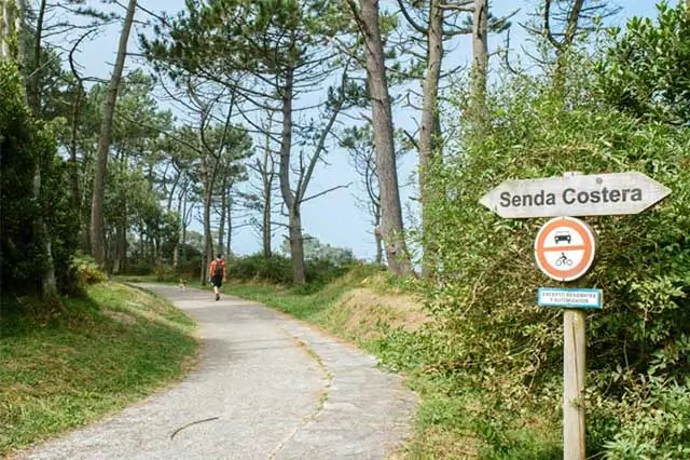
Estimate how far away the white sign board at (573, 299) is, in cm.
313.5
